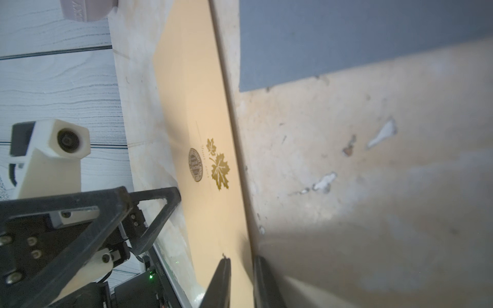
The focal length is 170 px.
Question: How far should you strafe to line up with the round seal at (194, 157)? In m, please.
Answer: Left: 0.038 metres.

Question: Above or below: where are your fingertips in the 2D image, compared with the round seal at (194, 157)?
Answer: Below.

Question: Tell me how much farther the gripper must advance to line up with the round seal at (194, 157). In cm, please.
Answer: Approximately 5.6 centimetres.

